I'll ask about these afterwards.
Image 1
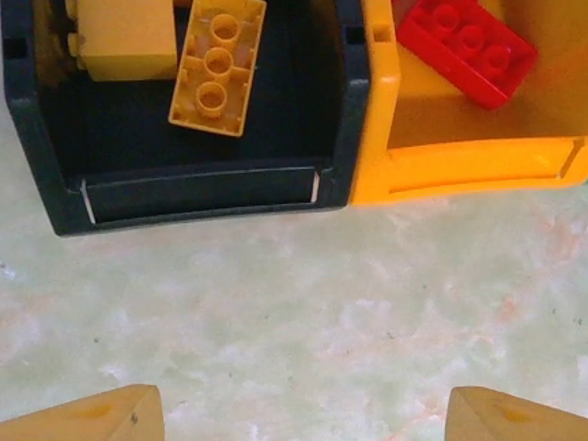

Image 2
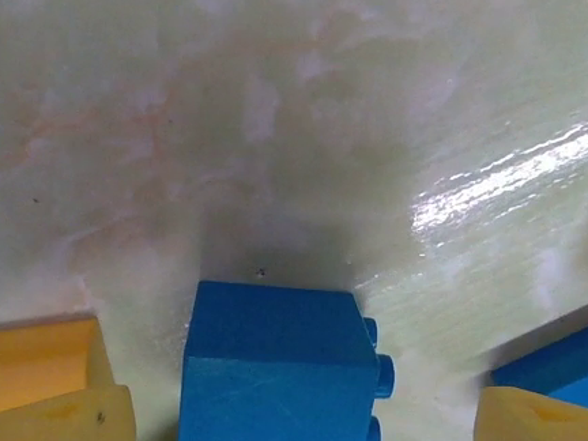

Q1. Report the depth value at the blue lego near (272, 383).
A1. 10.4 centimetres.

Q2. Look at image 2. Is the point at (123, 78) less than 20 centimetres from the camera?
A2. Yes.

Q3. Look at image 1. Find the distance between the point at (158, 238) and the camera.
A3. 24.6 centimetres.

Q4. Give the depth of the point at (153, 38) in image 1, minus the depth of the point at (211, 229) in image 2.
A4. 9.3 centimetres.

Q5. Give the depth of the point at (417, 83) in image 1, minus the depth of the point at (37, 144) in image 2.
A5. 15.6 centimetres.

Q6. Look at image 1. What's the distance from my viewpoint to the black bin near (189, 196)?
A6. 21.4 centimetres.

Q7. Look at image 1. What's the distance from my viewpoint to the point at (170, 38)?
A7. 22.1 centimetres.

